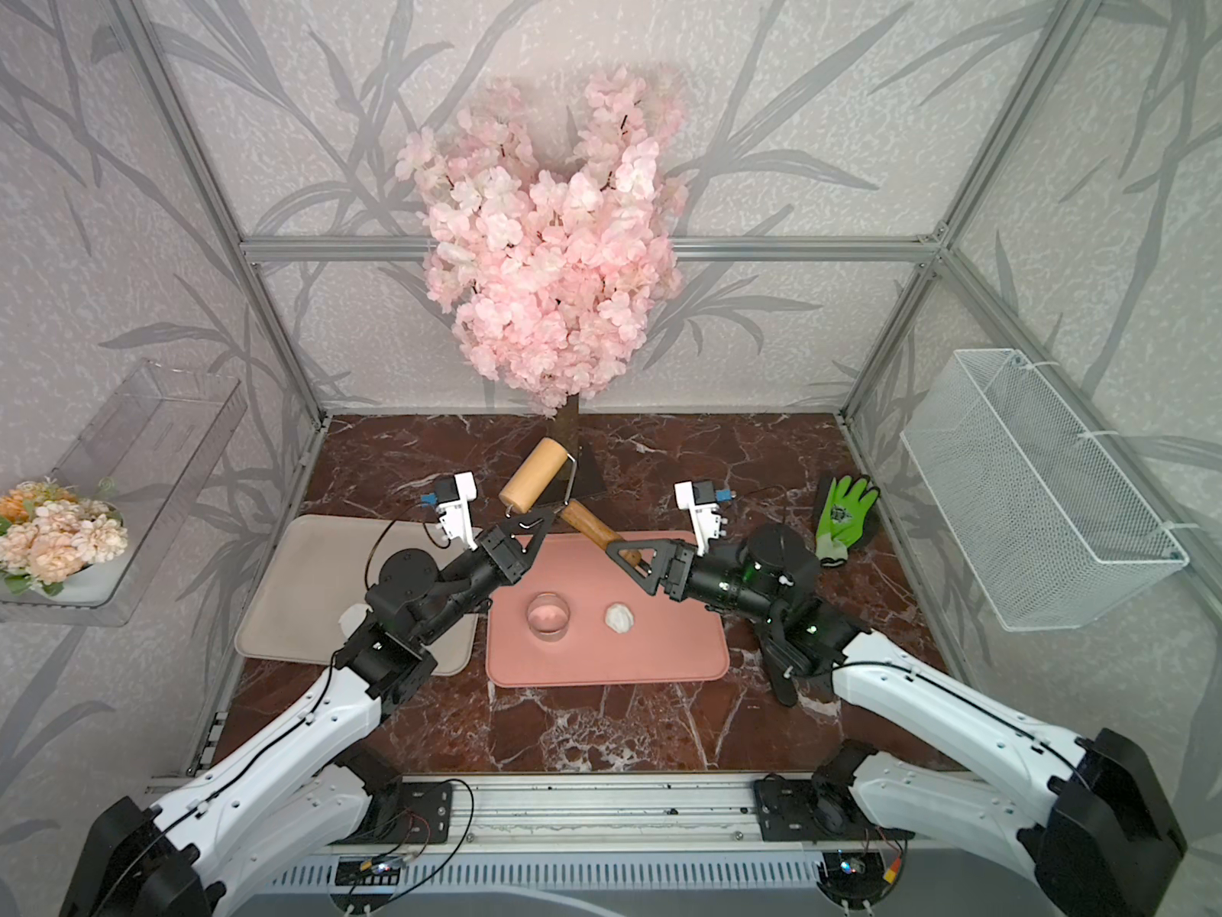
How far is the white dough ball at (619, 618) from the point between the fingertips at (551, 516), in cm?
29.7
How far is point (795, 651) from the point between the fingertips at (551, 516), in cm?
30.5
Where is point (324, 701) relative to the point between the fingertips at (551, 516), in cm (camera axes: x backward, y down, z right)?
17.2, 15.3, -20.7
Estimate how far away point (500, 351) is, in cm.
70.0
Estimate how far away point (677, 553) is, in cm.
65.0
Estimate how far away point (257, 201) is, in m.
0.910
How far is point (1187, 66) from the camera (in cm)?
61.1
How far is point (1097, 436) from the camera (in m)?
0.679
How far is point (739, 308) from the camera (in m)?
1.084
